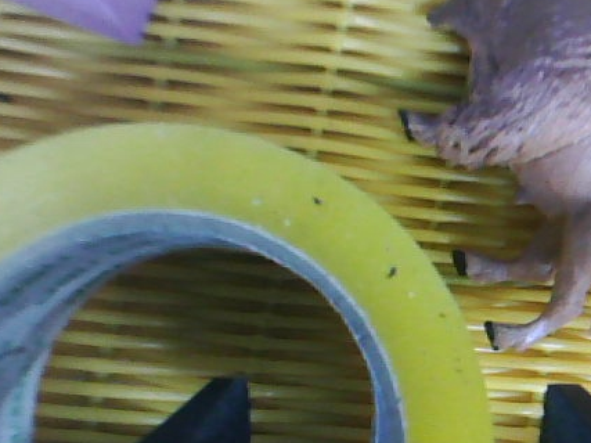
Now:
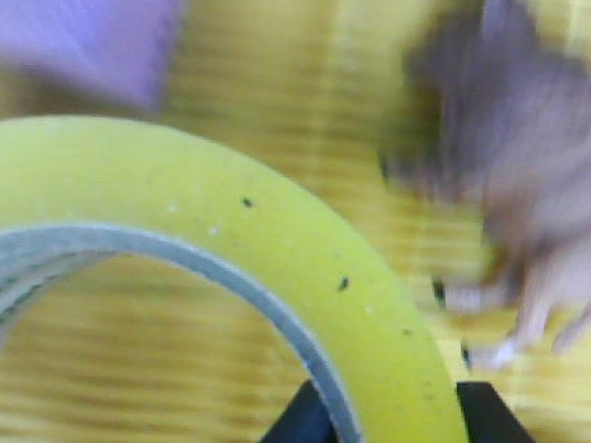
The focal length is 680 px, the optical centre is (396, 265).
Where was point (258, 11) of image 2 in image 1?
out of view
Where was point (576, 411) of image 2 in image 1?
out of view
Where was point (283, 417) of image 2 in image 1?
on the gripper
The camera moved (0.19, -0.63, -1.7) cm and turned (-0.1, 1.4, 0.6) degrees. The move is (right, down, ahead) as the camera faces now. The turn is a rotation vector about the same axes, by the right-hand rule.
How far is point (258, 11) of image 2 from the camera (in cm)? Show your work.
In image 1: out of view, so can't triangulate
Estimated depth ≈ 19.1 cm
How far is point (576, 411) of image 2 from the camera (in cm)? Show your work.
In image 1: out of view, so can't triangulate
Estimated depth ≈ 19.9 cm
